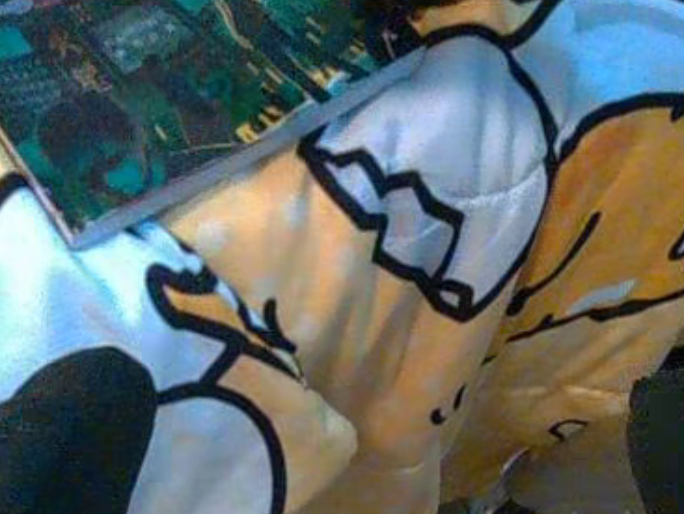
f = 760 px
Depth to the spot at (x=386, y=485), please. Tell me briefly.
About 40.3 cm.
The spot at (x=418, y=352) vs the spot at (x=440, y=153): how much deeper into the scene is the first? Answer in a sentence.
My estimate is 4.7 cm.
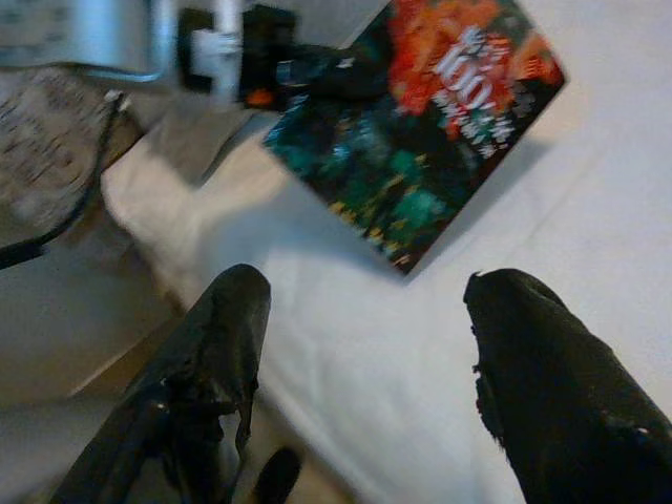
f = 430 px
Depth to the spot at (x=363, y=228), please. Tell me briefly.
About 29.9 cm.
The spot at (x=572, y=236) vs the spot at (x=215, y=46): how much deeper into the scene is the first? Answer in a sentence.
My estimate is 6.6 cm.
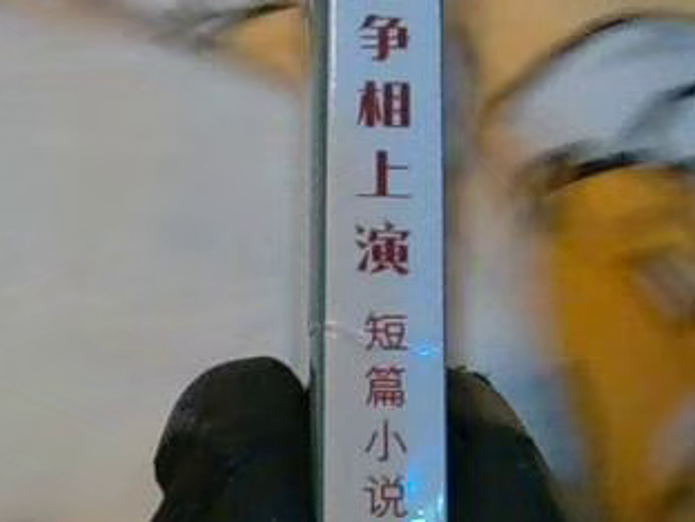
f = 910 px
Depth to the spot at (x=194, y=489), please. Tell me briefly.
About 7.5 cm.
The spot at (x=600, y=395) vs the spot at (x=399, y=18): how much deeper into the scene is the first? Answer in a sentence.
My estimate is 24.1 cm.
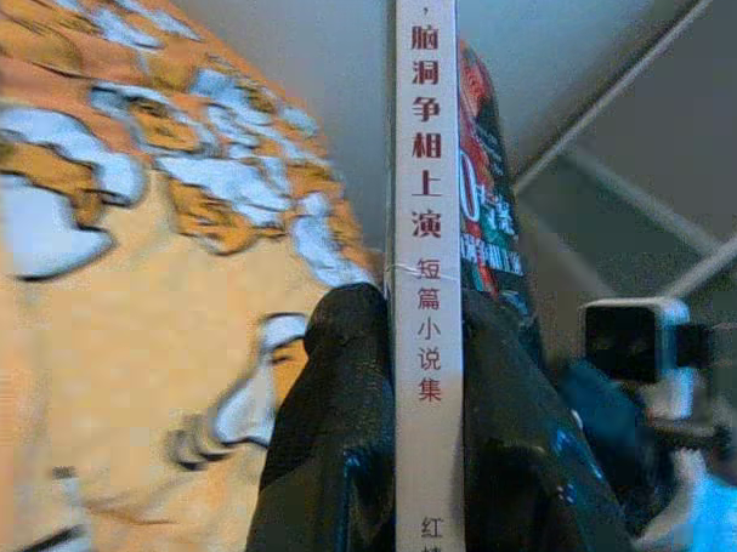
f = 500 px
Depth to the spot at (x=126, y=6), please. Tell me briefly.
About 93.5 cm.
